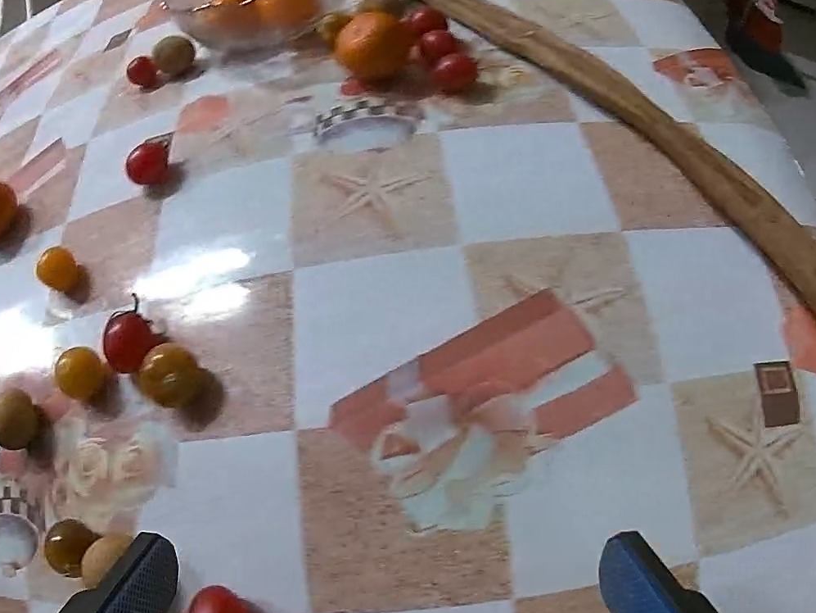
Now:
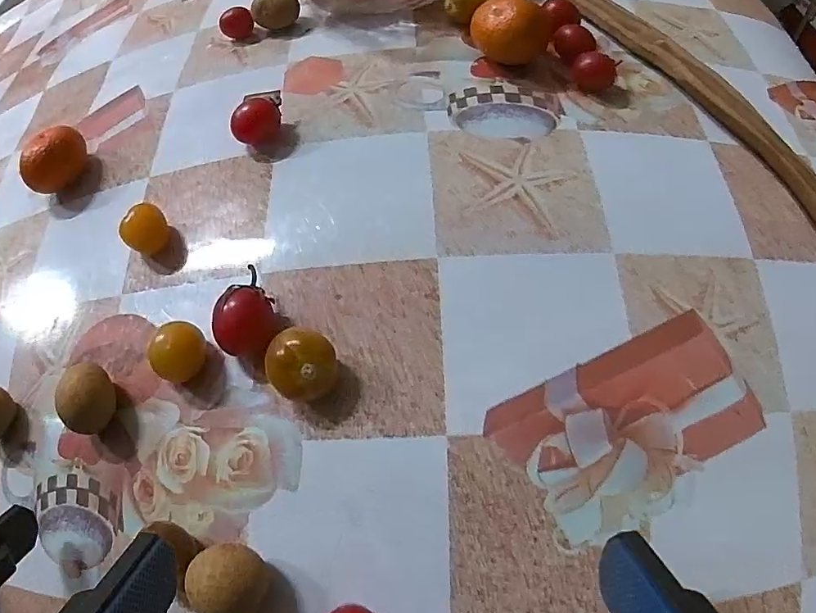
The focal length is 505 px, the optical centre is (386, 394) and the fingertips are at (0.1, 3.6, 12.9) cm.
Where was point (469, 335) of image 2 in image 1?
[318, 339]
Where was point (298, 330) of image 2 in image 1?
[165, 346]
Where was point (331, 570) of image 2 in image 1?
[203, 558]
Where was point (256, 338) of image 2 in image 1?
[136, 356]
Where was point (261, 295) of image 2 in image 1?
[140, 318]
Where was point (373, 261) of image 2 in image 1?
[238, 279]
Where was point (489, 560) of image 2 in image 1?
[340, 544]
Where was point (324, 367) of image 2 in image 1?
[185, 376]
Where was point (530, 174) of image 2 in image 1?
[384, 181]
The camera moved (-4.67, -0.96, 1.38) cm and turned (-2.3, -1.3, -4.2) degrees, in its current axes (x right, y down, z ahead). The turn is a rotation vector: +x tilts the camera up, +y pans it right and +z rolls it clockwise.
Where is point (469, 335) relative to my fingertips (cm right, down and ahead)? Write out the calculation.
Same point in image 1: (318, 339)
Lens distortion: small
Corrected for the turn = (318, 339) rotated by (2.3, 1.3, 4.2) degrees = (334, 314)
Disparity in x = 334 - 469 = -135 px
Pixels from centre = 334 - 386 = -52 px
Depth = (focal length · move right - pixels from centre · move ahead) / disparity = (505 · (-4.67) - (-52) · 1.38) / (-135) = (-2358.35 - (-71.76)) / (-135) = -2286.59 / (-135) = 16.9 cm
Right of the camera = (x - centre x) · depth / focal length = (469 - 386) · 16.9 / 505 = 2.8 cm
Down from the camera = (y - centre y) · depth / focal length = (335 - 394) · 16.9 / 505 = -2.0 cm
Offset = (right, down, depth) - fingertips = (2.8, -2.0, 16.9) - (0.1, 3.6, 12.9) = (2.7, -5.6, 4.0) cm
Would the fingertips close on that exact spot? no
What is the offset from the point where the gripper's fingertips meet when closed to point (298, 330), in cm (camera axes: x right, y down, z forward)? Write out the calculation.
Same point in image 1: (165, 346)
Lens distortion: too large to triangulate
Depth by eye ≈ 15.7 cm
Right of the camera = (x - centre x) · depth / focal length = (298 - 386) · 15.7 / 505 = -2.7 cm
Down from the camera = (y - centre y) · depth / focal length = (330 - 394) · 15.7 / 505 = -2.0 cm
Offset = (right, down, depth) - fingertips = (-2.7, -2.0, 15.7) - (0.1, 3.6, 12.9) = (-2.8, -5.6, 2.8) cm
Would the fingertips close on that exact spot? no
